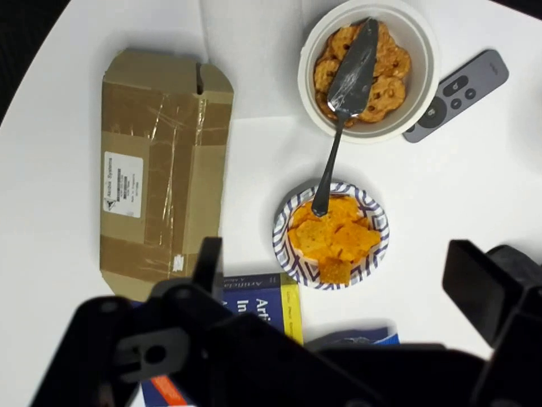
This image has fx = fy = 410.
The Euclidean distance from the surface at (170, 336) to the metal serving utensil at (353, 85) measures 419 mm.
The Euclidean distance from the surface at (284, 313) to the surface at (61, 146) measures 373 mm.
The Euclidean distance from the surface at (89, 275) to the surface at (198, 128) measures 294 mm.
